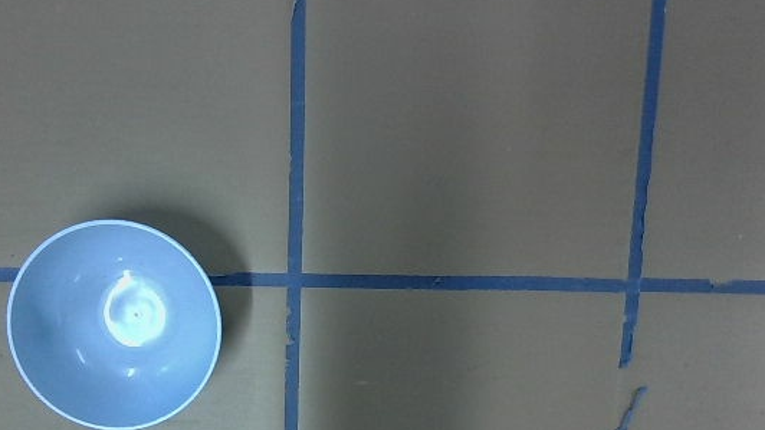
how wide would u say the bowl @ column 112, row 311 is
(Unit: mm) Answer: approximately 134 mm
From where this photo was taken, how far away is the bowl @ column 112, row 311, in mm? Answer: approximately 471 mm
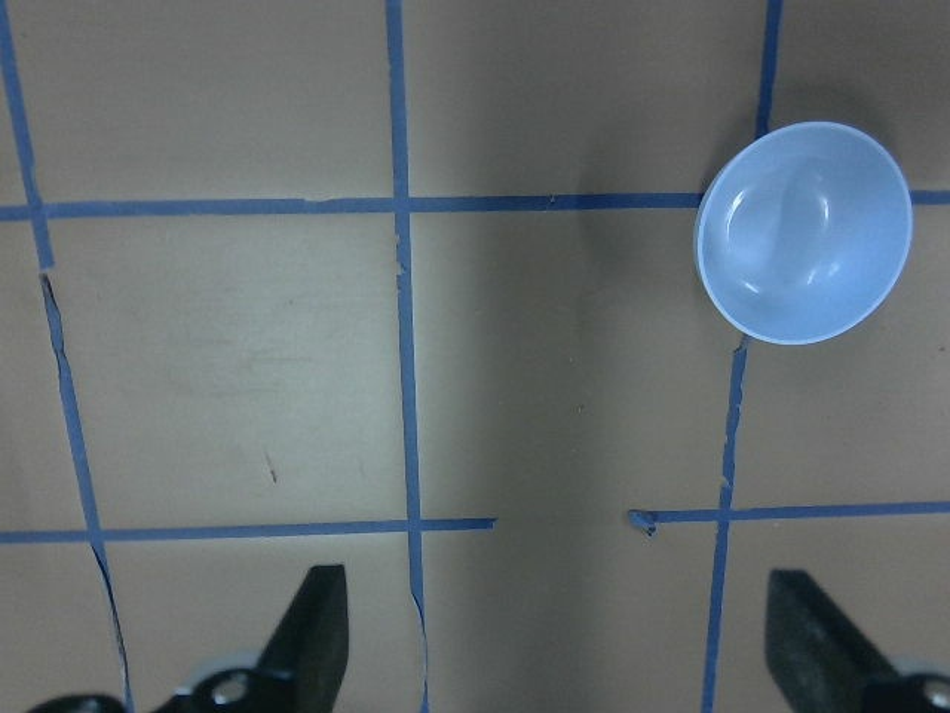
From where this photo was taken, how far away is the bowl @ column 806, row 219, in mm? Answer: approximately 460 mm
